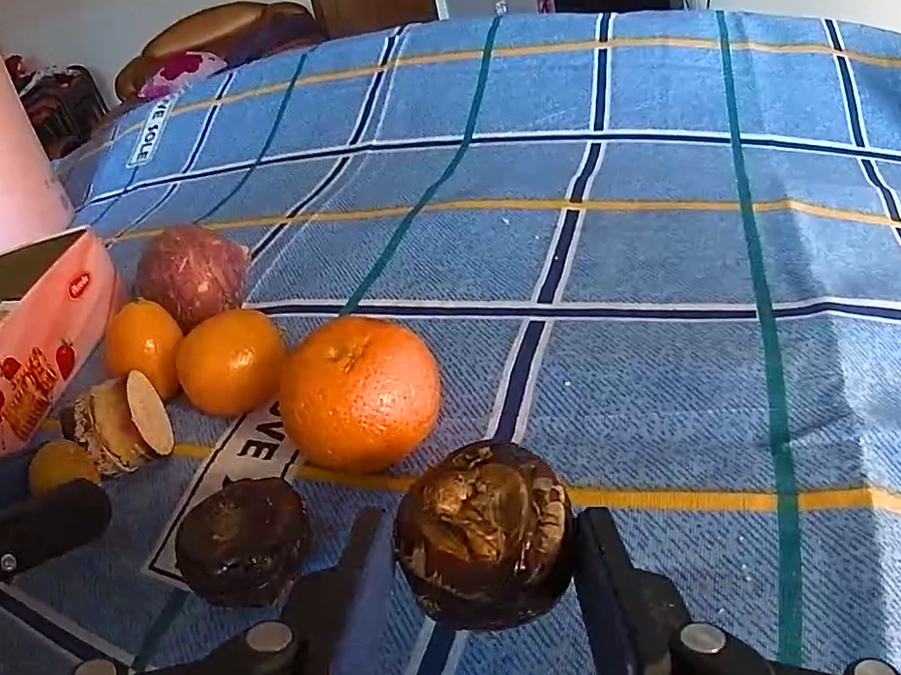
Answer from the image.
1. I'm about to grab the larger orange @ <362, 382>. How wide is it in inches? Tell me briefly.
Probably around 1.7 inches.
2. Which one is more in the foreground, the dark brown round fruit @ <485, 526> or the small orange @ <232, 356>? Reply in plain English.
The dark brown round fruit, by the look of it.
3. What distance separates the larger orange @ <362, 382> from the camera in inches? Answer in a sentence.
It's about 6.0 inches away.
